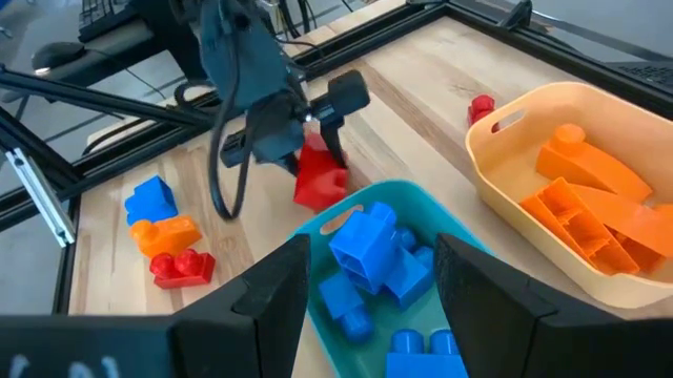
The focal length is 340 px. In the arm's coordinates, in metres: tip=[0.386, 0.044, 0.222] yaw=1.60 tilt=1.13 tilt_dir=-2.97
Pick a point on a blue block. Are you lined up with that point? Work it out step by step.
Blue block: at (363, 242)
Spot straight below the gripper: below the image
Offset right in the image ≈ -0.031 m
Offset up in the image ≈ 0.090 m
Image right, in the arm's axes = (cos(yaw), sin(yaw)) = (cos(1.60), sin(1.60)) = (-0.029, 1.000)
Image up, in the arm's axes = (-sin(yaw), cos(yaw)) = (-1.000, -0.029)
Move = offset right × image right + offset up × image up = -0.031 × (-0.029, 1.000) + 0.090 × (-1.000, -0.029) = (-0.089, -0.034) m
New position = tip + move = (0.386, 0.044) + (-0.089, -0.034) = (0.297, 0.010) m
Length of the move = √((-0.089)² + (-0.034)²) = 0.095 m
Lined up (within 0.02 m)? 0.095 ≥ 0.02, so no
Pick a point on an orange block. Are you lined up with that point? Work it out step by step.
Orange block: at (164, 236)
Spot straight below the gripper: below the image
Offset right in the image ≈ -0.282 m
Offset up in the image ≈ 0.170 m
Image right, in the arm's axes = (cos(yaw), sin(yaw)) = (cos(1.60), sin(1.60)) = (-0.029, 1.000)
Image up, in the arm's axes = (-sin(yaw), cos(yaw)) = (-1.000, -0.029)
Move = offset right × image right + offset up × image up = -0.282 × (-0.029, 1.000) + 0.170 × (-1.000, -0.029) = (-0.162, -0.287) m
New position = tip + move = (0.386, 0.044) + (-0.162, -0.287) = (0.224, -0.243) m
Length of the move = √((-0.162)² + (-0.287)²) = 0.330 m
Lined up (within 0.02 m)? 0.330 ≥ 0.02, so no
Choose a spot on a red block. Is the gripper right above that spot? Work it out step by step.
Red block: at (185, 271)
Spot straight below the gripper: below the image
Offset right in the image ≈ -0.246 m
Offset up in the image ≈ 0.126 m
Image right, in the arm's axes = (cos(yaw), sin(yaw)) = (cos(1.60), sin(1.60)) = (-0.029, 1.000)
Image up, in the arm's axes = (-sin(yaw), cos(yaw)) = (-1.000, -0.029)
Move = offset right × image right + offset up × image up = -0.246 × (-0.029, 1.000) + 0.126 × (-1.000, -0.029) = (-0.119, -0.250) m
New position = tip + move = (0.386, 0.044) + (-0.119, -0.250) = (0.267, -0.206) m
Length of the move = √((-0.119)² + (-0.250)²) = 0.277 m
Lined up (within 0.02 m)? 0.277 ≥ 0.02, so no
